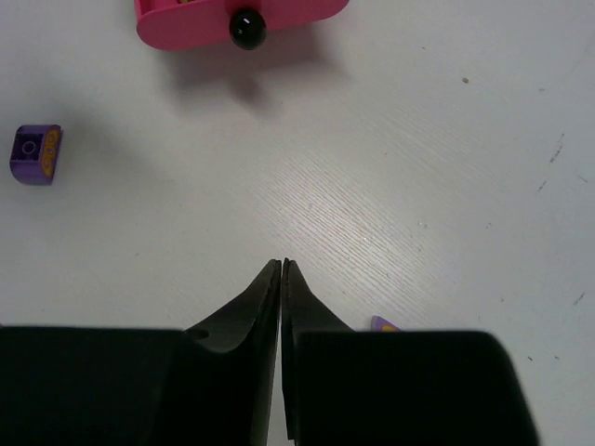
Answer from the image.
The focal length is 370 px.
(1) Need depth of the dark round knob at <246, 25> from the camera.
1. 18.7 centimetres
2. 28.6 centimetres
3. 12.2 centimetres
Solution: 2. 28.6 centimetres
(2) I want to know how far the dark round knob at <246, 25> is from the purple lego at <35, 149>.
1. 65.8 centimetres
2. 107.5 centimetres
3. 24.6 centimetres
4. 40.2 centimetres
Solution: 3. 24.6 centimetres
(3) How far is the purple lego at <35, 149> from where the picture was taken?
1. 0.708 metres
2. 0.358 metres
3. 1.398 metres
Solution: 2. 0.358 metres
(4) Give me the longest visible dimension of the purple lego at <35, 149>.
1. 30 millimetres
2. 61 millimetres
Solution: 2. 61 millimetres
